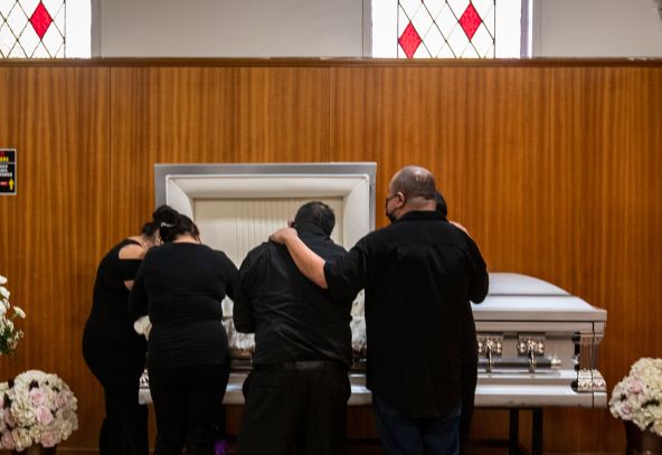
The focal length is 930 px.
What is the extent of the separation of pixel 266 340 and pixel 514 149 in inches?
85.0

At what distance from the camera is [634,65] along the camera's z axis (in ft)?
16.5

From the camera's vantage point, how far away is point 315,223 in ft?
11.7

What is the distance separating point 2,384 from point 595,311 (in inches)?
105

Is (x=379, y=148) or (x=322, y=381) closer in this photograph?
(x=322, y=381)

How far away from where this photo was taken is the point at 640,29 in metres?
5.12

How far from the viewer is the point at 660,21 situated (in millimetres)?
5101

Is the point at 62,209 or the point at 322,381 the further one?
the point at 62,209

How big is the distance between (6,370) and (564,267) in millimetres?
3035

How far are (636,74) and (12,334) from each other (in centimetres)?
342

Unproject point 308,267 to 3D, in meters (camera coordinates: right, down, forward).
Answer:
(-0.08, 0.15, 3.39)

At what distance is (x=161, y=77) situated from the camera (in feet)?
16.2

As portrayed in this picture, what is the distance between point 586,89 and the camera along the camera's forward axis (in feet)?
16.5

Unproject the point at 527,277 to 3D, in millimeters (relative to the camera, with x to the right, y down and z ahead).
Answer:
(936, 240, 4535)

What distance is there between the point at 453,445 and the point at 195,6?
2763 mm

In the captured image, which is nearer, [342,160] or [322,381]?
[322,381]

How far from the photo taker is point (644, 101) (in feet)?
16.5

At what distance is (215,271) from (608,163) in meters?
2.39

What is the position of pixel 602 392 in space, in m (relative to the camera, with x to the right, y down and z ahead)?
(1.13, 0.69, 3.98)

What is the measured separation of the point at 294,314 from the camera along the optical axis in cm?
341

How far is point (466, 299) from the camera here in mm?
3534
